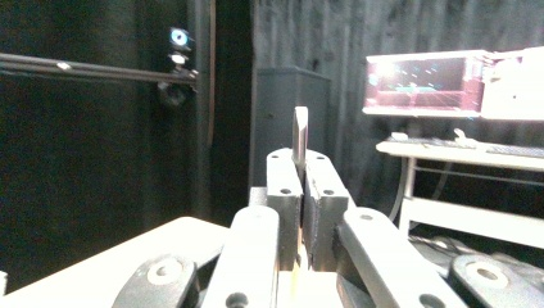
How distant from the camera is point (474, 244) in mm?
1784

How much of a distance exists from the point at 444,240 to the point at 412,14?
150.6cm

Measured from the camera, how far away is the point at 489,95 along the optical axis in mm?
1437

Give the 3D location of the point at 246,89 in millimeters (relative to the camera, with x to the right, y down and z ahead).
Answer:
(-130, -344, 1485)

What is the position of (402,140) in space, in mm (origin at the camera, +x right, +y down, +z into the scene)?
(742, -76, 1579)

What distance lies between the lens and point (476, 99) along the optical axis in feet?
4.813

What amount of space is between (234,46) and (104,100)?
2.260 feet

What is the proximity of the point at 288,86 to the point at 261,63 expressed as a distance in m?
0.961

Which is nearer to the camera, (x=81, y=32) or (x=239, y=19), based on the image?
(x=81, y=32)

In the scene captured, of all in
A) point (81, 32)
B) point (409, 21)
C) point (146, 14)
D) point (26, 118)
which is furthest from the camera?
point (409, 21)

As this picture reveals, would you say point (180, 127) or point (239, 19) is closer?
point (239, 19)

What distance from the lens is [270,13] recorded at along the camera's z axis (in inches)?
92.78

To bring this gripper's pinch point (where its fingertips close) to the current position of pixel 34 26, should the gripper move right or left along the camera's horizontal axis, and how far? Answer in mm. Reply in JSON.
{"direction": "left", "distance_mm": 862}

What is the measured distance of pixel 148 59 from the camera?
1348 millimetres

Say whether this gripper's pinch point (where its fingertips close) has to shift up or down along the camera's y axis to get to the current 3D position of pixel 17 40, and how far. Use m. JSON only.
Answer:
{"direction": "up", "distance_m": 0.400}

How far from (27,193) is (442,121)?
2.093 metres

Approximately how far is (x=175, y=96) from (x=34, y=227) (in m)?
0.835

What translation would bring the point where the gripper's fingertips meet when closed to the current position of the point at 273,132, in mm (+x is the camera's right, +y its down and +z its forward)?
(6, -131, 1550)

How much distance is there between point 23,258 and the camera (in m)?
1.060

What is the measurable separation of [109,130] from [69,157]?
0.196 metres

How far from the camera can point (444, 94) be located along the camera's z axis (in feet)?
5.059

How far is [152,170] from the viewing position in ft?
4.796

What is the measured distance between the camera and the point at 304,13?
218.7 centimetres

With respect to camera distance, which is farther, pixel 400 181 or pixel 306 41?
pixel 306 41

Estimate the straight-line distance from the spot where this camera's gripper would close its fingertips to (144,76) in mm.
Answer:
1333

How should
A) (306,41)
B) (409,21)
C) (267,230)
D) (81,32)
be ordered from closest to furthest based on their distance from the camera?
(267,230) < (81,32) < (409,21) < (306,41)

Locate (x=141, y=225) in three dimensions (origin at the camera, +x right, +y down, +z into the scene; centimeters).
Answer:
(-67.7, 37.3, 145.0)
